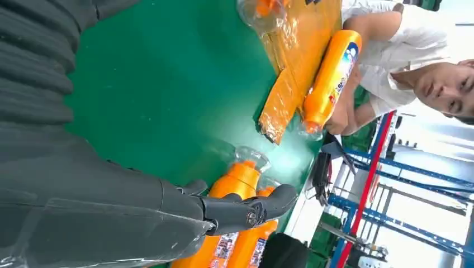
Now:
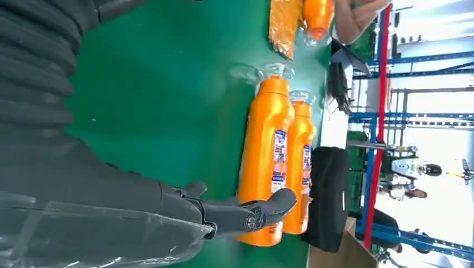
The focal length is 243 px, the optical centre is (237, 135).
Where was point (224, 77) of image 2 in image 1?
[194, 150]
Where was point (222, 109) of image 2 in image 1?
[179, 182]
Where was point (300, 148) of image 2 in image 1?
[253, 241]
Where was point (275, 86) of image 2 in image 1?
[244, 175]
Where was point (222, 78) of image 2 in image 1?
[191, 151]
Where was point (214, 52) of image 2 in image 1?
[191, 125]
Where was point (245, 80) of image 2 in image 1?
[218, 156]
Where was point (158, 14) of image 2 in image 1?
[137, 79]
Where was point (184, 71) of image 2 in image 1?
[147, 138]
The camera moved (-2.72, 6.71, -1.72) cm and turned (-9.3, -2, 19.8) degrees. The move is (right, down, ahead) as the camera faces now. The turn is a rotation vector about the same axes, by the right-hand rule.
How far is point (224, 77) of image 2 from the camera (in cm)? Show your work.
Same point in image 1: (194, 150)
Lens distortion: small
With the camera's turn undone = (194, 150) rotated by (9.3, 2, -19.8) degrees = (203, 123)
Parallax in y = 123 - 77 = 46 px
Pixels from centre = 123 - 135 = -12 px
Depth = (focal length · move down - pixels from centre · move ahead) / parallax = (243 · 6.71 - (-12) · (-1.72)) / 46 = (1630.53 - 20.64) / 46 = 1609.89 / 46 = 35.0 cm
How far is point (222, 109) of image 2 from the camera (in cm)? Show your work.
Same point in image 1: (179, 182)
Lens distortion: small
With the camera's turn undone = (179, 182) rotated by (9.3, 2, -19.8) degrees = (201, 157)
Parallax in y = 157 - 109 = 48 px
Pixels from centre = 157 - 135 = 22 px
Depth = (focal length · move down - pixels from centre · move ahead) / parallax = (243 · 6.71 - 22 · (-1.72)) / 48 = (1630.53 - (-37.84)) / 48 = 1668.37 / 48 = 34.8 cm
